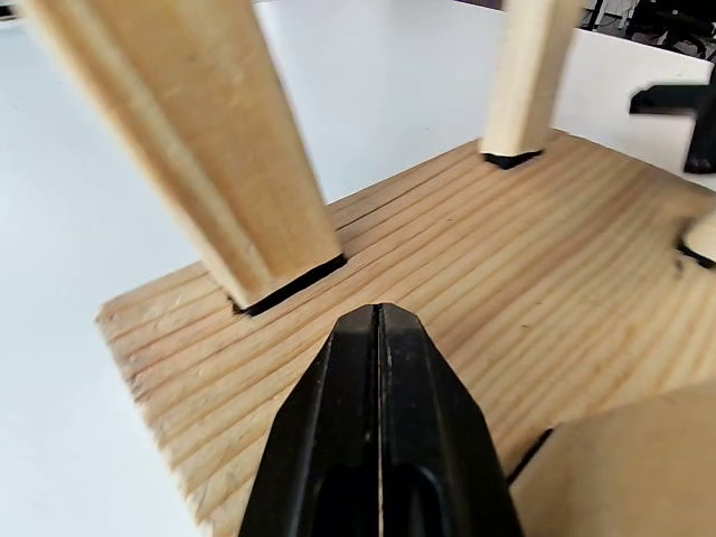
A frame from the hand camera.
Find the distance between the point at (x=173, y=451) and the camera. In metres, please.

0.096 m

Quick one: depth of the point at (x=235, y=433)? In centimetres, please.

10.0 cm

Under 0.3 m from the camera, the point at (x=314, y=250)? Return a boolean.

True

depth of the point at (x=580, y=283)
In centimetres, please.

13.9 cm

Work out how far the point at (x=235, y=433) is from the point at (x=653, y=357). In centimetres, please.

14.2 cm

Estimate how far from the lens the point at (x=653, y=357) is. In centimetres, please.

11.9 cm

